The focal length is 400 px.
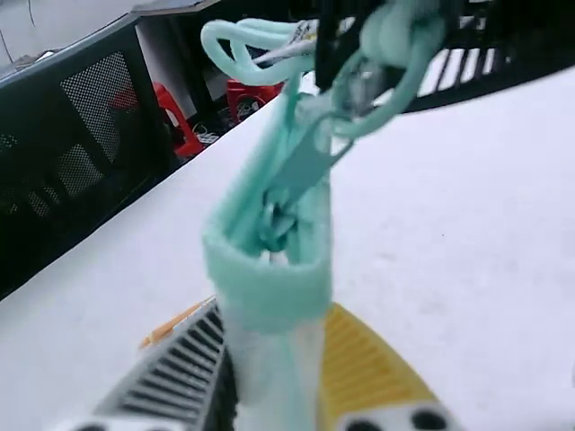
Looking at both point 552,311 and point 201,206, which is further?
point 201,206

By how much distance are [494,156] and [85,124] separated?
1.703 feet

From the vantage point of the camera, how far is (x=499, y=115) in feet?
1.50

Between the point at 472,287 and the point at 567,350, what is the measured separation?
0.229 feet

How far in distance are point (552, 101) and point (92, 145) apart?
0.60m

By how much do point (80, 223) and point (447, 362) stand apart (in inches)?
22.36

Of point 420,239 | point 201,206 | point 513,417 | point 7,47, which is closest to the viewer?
point 513,417

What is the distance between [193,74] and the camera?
2.00m

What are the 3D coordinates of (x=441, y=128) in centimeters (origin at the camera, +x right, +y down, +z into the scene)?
(17.8, -10.2, 47.0)

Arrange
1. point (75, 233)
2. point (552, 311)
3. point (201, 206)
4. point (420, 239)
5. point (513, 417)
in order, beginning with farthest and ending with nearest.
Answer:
point (75, 233) → point (201, 206) → point (420, 239) → point (552, 311) → point (513, 417)

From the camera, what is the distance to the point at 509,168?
1.274 ft

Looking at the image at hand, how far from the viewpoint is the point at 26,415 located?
1.062 feet

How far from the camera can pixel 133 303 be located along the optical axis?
1.278 feet

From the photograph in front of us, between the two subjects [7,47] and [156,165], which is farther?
[7,47]

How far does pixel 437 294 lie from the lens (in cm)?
30.6

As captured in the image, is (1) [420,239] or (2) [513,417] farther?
(1) [420,239]

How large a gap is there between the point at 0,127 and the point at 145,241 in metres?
0.22

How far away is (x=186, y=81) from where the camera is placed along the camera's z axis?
81.21 inches

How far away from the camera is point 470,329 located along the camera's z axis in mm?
278

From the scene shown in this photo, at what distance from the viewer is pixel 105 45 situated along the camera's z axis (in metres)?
0.53

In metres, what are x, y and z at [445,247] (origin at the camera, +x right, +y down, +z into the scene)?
(0.131, 0.025, 0.337)

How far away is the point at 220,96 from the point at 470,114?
72.07 inches

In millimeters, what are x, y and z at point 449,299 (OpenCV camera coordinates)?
(120, 61, 300)
